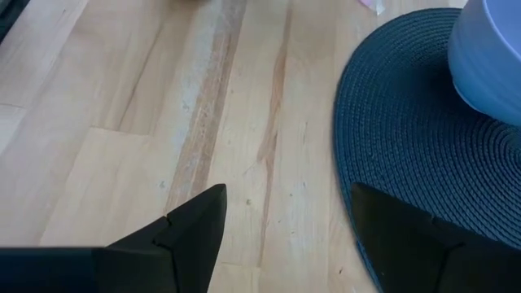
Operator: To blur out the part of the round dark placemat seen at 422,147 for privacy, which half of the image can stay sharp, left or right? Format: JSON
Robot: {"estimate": "left"}
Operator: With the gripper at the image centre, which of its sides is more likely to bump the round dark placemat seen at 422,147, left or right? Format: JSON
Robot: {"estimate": "right"}
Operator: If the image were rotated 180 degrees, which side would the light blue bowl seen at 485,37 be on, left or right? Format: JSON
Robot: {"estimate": "left"}
